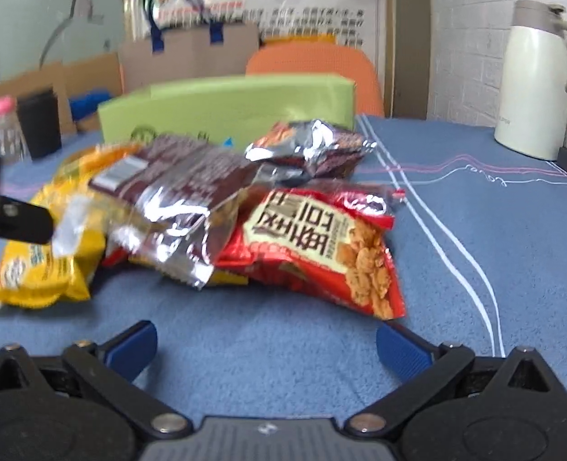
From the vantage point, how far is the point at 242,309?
174 millimetres

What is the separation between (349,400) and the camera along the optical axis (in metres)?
0.124

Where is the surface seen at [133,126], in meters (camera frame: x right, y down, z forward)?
(-0.163, -0.114, 0.332)

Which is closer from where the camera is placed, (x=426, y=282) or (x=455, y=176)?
(x=426, y=282)

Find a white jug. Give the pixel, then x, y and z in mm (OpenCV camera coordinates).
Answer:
(537, 81), at (387, -230, 368)

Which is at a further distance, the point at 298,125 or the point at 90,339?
the point at 298,125

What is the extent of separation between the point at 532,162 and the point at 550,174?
44 mm

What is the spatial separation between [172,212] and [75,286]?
74 mm

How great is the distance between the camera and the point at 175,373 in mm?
138

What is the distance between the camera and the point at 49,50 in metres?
1.053

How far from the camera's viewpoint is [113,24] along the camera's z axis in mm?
1025

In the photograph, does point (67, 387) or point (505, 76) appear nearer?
point (67, 387)

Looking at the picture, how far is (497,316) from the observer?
0.153m

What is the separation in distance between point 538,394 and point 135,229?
168 millimetres

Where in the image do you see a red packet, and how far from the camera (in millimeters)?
(323, 245), 170 millimeters

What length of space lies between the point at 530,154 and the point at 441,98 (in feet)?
2.188

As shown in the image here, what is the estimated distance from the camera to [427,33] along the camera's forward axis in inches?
38.67

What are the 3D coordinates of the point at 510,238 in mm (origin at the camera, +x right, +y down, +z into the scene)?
(177, 5, 221)

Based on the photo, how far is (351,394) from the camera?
0.415 feet
